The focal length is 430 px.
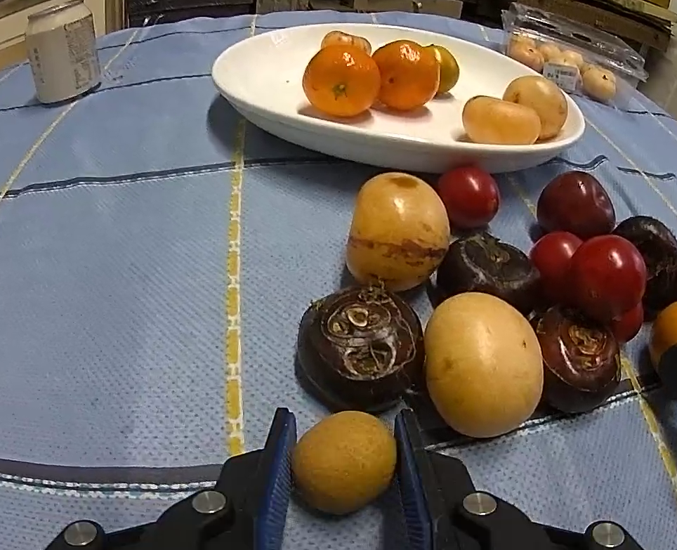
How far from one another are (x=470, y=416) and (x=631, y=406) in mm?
86

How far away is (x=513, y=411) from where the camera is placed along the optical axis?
11.2 cm

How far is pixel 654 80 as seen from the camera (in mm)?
1282

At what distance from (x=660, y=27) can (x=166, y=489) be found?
189.6cm

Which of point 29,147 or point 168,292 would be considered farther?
point 29,147

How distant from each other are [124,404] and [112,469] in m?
0.024

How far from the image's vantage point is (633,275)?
0.408 ft

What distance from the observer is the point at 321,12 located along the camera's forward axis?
530mm

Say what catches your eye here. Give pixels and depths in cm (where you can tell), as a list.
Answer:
- small tan fruit (344, 461): 9.9 cm
- white oval dish (274, 108)
- white can (63, 50): 27.7 cm

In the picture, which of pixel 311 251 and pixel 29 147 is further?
pixel 29 147

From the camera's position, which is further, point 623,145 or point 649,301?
point 623,145

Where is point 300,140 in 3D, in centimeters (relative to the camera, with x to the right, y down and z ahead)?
(-1.9, -6.8, 21.1)

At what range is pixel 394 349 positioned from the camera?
127 millimetres

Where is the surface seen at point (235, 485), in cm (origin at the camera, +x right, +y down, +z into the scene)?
(-2.3, 4.6, 8.6)

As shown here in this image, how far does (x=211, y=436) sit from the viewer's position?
0.124 metres

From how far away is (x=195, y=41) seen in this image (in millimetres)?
419

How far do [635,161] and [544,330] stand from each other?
27.4 centimetres

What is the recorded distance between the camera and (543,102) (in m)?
0.242
